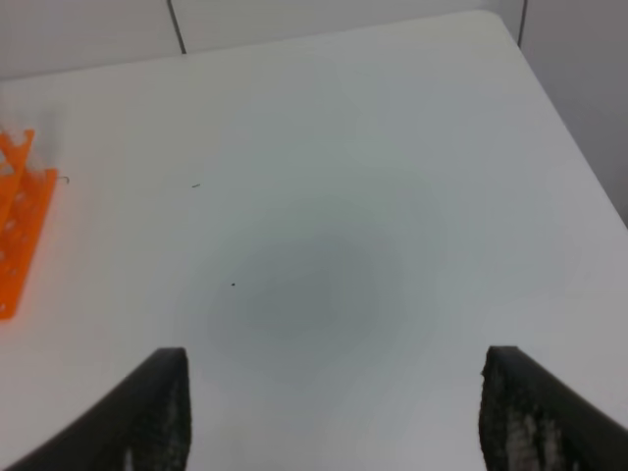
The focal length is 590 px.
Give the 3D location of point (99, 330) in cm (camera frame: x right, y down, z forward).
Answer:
(-15.9, 6.8, 44.7)

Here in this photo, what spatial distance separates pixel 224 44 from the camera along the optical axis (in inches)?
26.14

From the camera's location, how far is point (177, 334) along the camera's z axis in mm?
437

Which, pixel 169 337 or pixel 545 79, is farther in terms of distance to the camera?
pixel 545 79

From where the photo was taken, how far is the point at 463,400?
0.380m

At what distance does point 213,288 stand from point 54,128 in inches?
11.39

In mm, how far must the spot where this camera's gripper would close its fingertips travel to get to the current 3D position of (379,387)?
283

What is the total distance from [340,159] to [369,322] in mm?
175

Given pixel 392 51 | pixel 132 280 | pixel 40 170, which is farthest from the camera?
pixel 392 51

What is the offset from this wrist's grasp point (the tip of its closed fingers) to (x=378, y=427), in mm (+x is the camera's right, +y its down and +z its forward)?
(37, 88, 255)

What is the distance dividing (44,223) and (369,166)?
29.2 centimetres

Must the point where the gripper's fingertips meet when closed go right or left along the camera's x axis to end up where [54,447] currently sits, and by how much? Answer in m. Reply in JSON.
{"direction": "left", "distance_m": 0.047}

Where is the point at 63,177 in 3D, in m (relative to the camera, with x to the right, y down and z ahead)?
(-0.236, -0.059, 0.566)

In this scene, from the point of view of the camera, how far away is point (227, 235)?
49.4cm

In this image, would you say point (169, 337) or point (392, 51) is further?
point (392, 51)

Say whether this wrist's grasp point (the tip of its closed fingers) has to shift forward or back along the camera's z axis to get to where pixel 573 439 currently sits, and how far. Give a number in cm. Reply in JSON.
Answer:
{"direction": "back", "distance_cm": 2.3}

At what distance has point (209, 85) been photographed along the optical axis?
635 millimetres

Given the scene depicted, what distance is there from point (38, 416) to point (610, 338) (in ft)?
1.285

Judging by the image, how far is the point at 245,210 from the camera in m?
0.510

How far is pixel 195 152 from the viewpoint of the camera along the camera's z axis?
1.861 feet

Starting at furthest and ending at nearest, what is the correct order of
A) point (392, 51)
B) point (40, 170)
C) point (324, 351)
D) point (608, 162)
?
point (608, 162), point (392, 51), point (40, 170), point (324, 351)

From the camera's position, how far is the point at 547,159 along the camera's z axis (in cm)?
50.9

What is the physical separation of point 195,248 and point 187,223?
0.031 m

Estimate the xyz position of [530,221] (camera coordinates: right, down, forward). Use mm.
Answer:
(172, -14, 468)

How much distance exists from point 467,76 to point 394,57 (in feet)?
0.268

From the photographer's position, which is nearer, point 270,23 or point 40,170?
point 40,170

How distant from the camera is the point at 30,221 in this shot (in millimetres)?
512
